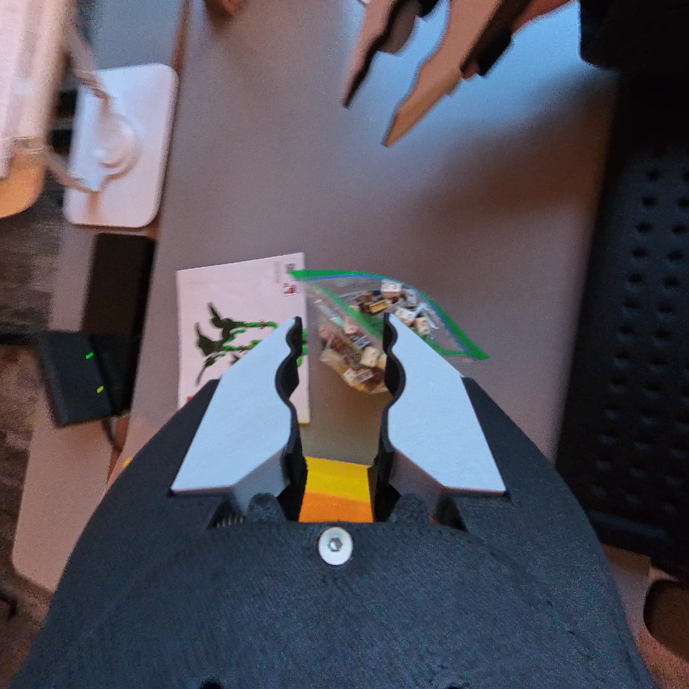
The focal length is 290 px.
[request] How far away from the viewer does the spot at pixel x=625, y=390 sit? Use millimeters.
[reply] 240 mm
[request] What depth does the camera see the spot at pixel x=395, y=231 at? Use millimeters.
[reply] 313 mm
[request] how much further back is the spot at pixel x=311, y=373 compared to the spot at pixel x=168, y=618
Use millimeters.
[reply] 288 mm
